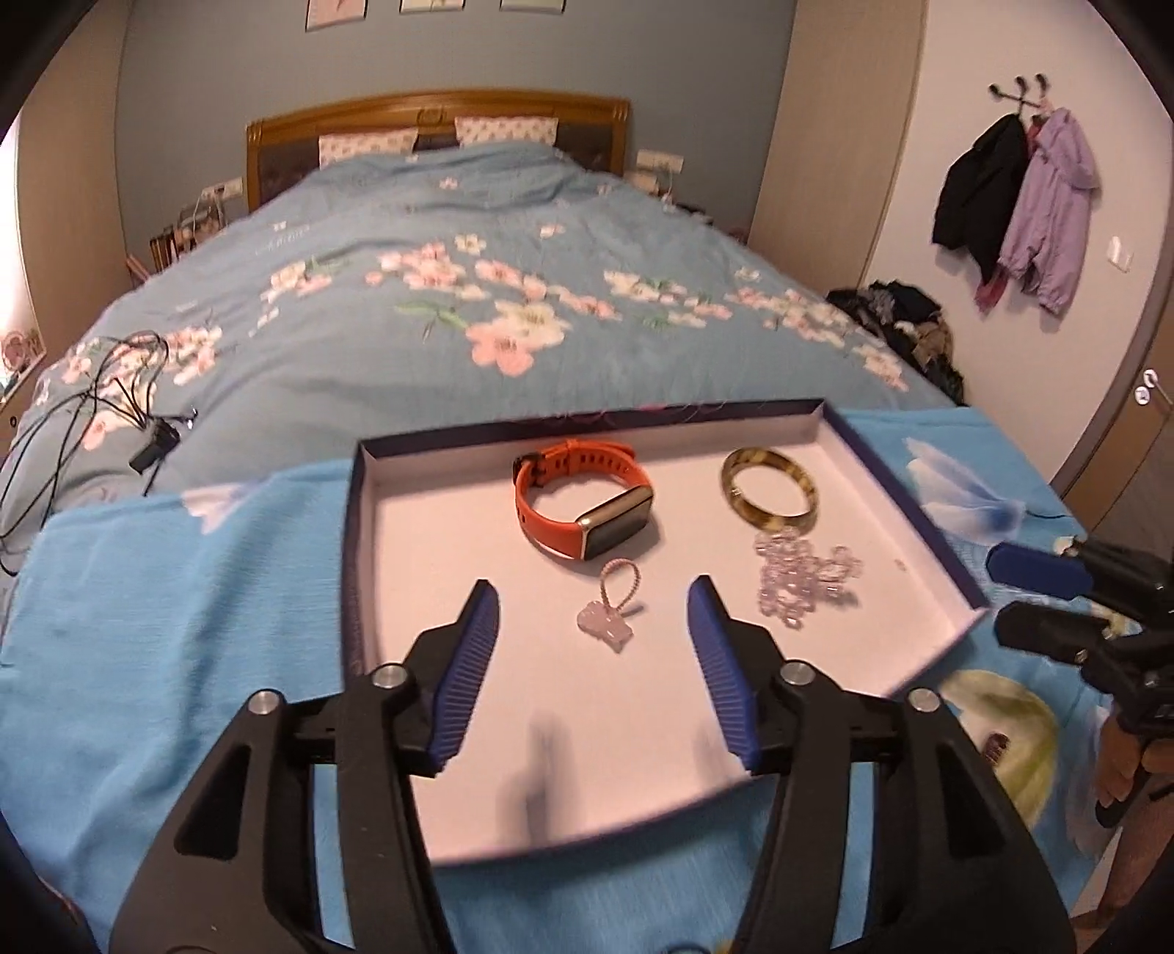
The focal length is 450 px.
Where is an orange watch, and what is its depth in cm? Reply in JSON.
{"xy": [613, 521], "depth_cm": 19.7}
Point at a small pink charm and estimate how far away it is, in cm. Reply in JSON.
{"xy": [601, 621], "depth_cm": 18.2}
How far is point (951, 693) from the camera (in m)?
0.161
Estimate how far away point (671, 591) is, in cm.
19.8
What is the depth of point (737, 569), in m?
0.211
